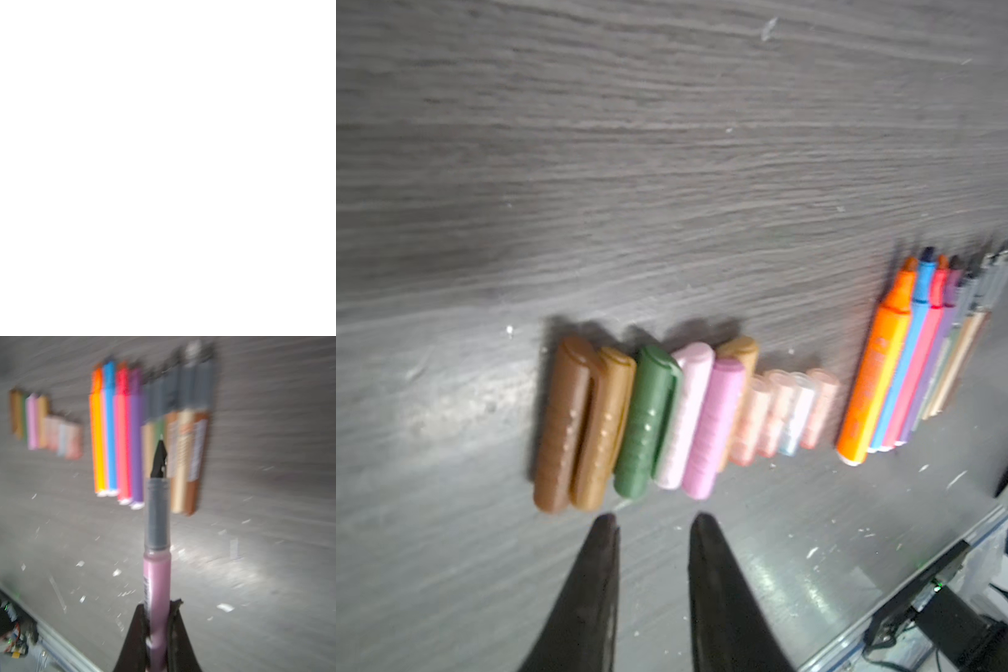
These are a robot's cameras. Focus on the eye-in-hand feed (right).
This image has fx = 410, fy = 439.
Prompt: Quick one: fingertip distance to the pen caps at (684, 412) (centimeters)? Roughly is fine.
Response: Around 6 centimeters, I'd say.

